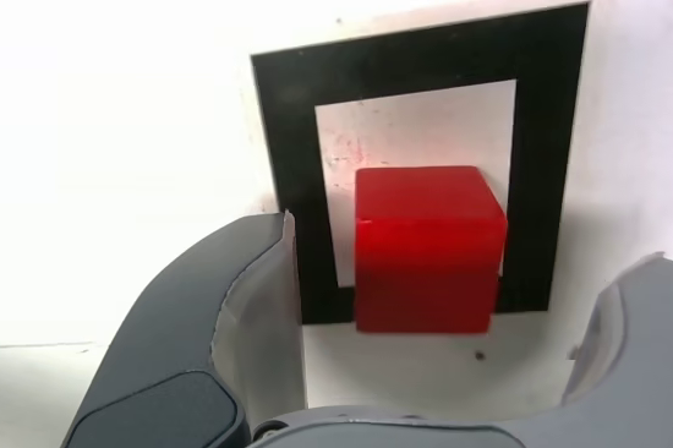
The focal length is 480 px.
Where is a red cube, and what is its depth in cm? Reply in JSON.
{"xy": [432, 224], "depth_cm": 12.8}
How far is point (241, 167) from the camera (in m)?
0.168
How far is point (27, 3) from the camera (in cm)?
14.9
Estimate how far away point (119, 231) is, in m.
0.188
